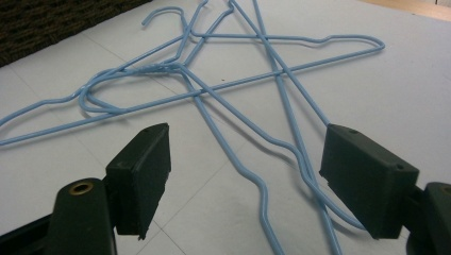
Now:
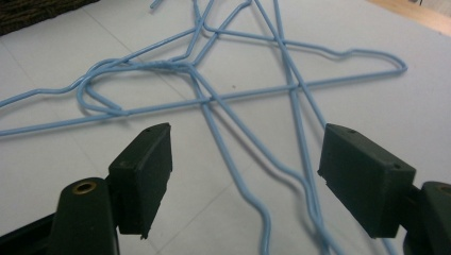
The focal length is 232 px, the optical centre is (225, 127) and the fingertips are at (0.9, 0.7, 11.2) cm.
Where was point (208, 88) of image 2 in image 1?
[199, 82]
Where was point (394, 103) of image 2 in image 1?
[376, 76]
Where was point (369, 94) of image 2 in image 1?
[351, 71]
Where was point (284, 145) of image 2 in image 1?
[274, 122]
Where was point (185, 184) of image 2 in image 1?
[183, 167]
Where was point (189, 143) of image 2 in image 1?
[185, 132]
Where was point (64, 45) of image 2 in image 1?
[66, 63]
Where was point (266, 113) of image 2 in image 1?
[255, 98]
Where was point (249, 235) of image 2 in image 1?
[247, 205]
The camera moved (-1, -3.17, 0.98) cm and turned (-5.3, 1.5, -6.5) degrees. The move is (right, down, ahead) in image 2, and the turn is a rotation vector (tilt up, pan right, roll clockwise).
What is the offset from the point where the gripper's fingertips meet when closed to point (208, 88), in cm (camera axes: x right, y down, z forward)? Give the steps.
Match in image 1: (199, 82)
Lens distortion: small
With the camera's turn undone = (199, 82) rotated by (5.3, -1.5, 6.5) degrees = (199, 56)
Parallax in y = 56 − 88 = -32 px
Pixels from centre = 56 − 127 = -71 px
Depth = (focal length × move down − pixels from centre × move ahead) ÷ parallax = (232 × (-3.17) − (-71) × 0.98) ÷ (-32) = (-735.44 − (-69.58)) ÷ (-32) = -665.86 ÷ (-32) = 20.8 cm
Right of the camera = (x − centre x) × depth ÷ focal length = (208 − 225) × 20.8 ÷ 232 = -1.5 cm
Down from the camera = (y − centre y) × depth ÷ focal length = (88 − 127) × 20.8 ÷ 232 = -3.5 cm
From the fingertips = (right, down, depth) − fingertips = (-1.5, -3.5, 20.8) − (0.9, 0.7, 11.2) = (-2.4, -4.2, 9.6) cm
Would closing now pinch that exact spot? no
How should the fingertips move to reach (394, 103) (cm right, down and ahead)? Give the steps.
Match in image 1: (376, 76)
Lens distortion: small
With the camera's turn undone = (376, 76) rotated by (5.3, -1.5, 6.5) degrees = (377, 71)
Parallax in y = 71 − 103 = -32 px
Pixels from centre = 71 − 127 = -56 px
Depth = (focal length × move down − pixels from centre × move ahead) ÷ parallax = (232 × (-3.17) − (-56) × 0.98) ÷ (-32) = (-735.44 − (-54.88)) ÷ (-32) = -680.56 ÷ (-32) = 21.3 cm
Right of the camera ≈ 15.7 cm
Down from the camera ≈ -2.2 cm
From the fingertips = (right, down, depth) − fingertips = (15.7, -2.2, 21.3) − (0.9, 0.7, 11.2) = (14.8, -2.9, 10.1) cm
Would closing now pinch that exact spot? no
